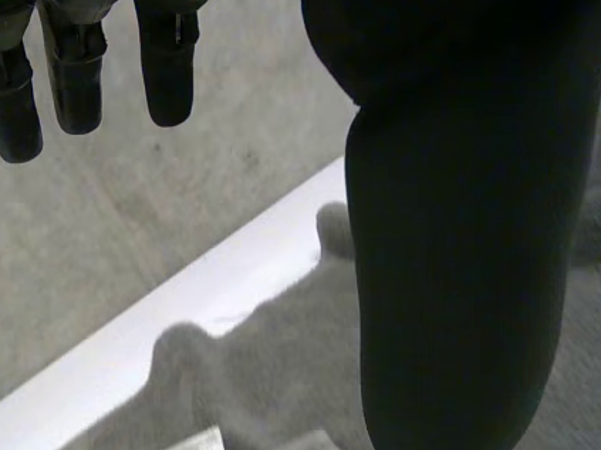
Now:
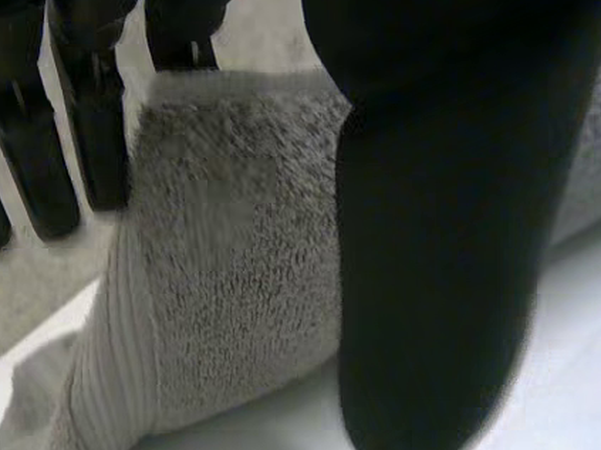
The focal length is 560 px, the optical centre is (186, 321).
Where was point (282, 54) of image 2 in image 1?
[236, 163]
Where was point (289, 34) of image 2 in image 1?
[244, 146]
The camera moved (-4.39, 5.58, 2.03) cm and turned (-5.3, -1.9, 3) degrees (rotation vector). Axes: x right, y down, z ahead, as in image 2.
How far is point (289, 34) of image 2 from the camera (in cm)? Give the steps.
Match in image 1: (244, 146)
Lens distortion: small
With the camera's turn undone = (244, 146) rotated by (5.3, 1.9, -3) degrees = (254, 83)
Shift in y = 83 - 34 = 49 px
Pixels from centre = 83 - 321 = -238 px
Depth = (focal length * move down - pixels from centre * move ahead) / shift = (560 * 5.58 - (-238) * 2.03) / 49 = (3124.8 - (-483.14)) / 49 = 3607.94 / 49 = 73.6 cm
